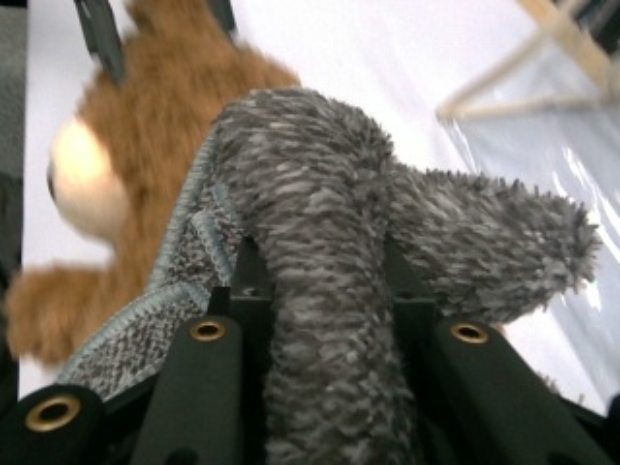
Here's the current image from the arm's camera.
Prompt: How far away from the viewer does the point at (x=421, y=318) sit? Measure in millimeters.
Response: From the viewpoint of this photo, the point at (x=421, y=318) is 76 millimeters away.

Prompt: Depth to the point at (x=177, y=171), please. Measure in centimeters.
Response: Measured from the camera, the point at (x=177, y=171) is 15.5 centimeters away.

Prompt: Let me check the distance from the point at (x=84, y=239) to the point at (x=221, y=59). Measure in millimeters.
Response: The estimated distance from the point at (x=221, y=59) to the point at (x=84, y=239) is 141 millimeters.

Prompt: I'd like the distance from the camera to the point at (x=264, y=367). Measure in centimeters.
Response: The camera sees the point at (x=264, y=367) at a depth of 7.4 centimeters.

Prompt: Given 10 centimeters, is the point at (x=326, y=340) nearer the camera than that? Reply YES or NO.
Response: YES

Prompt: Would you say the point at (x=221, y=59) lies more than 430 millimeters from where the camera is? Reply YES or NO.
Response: NO

